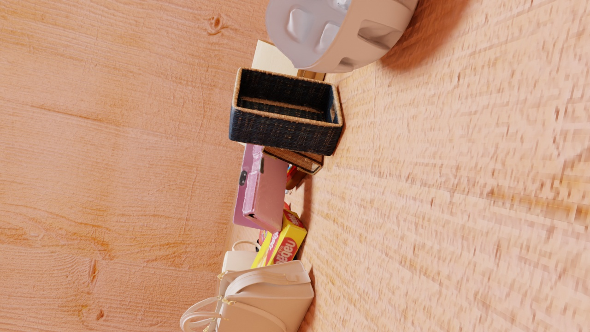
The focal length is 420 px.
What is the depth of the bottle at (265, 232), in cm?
103.3
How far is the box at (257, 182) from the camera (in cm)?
86.9
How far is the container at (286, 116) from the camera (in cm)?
75.4
